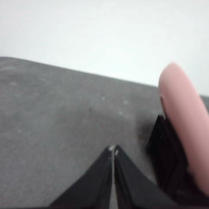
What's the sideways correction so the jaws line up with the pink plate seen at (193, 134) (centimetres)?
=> 8.6 cm to the right
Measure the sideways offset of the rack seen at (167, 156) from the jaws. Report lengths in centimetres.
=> 7.9 cm to the right
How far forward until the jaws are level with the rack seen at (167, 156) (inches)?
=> Roughly 5.6 in
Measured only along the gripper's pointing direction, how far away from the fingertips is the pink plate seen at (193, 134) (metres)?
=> Roughly 0.086 m
